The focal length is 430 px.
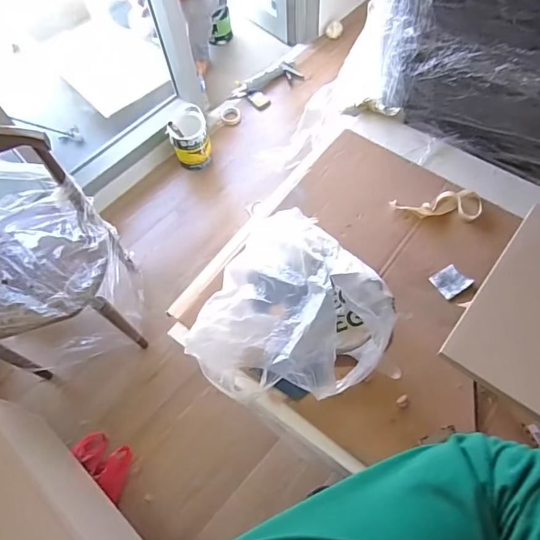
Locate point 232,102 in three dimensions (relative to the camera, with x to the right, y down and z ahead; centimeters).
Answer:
(-18.5, -84.2, 218.8)

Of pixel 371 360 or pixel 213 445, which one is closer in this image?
pixel 371 360

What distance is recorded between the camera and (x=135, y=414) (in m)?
1.523

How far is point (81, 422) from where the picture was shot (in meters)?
1.588

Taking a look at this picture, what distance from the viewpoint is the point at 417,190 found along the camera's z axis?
0.946 metres

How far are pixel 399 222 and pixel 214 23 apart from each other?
1897 millimetres

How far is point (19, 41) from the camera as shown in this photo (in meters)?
2.201

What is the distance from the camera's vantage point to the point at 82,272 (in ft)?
4.306

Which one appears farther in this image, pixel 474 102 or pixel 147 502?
pixel 147 502

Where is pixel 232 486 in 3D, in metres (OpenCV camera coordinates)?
(-0.136, 0.785, 1.520)

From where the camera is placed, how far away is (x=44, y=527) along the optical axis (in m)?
1.009

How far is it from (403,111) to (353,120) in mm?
125

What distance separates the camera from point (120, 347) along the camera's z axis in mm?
1597

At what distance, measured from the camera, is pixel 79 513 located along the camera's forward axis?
3.540 feet

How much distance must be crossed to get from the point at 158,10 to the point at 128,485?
1724 millimetres

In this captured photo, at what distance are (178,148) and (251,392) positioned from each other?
1.387m

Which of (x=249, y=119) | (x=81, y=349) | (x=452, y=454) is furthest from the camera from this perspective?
(x=249, y=119)

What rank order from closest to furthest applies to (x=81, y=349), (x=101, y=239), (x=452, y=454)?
1. (x=452, y=454)
2. (x=101, y=239)
3. (x=81, y=349)

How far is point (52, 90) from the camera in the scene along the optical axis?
7.048ft

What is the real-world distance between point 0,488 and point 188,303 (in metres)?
0.671

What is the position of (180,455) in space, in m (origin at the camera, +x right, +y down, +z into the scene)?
(-0.321, 0.666, 1.513)

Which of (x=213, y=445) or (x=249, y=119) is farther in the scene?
(x=249, y=119)

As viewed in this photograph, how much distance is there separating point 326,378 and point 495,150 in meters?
0.702
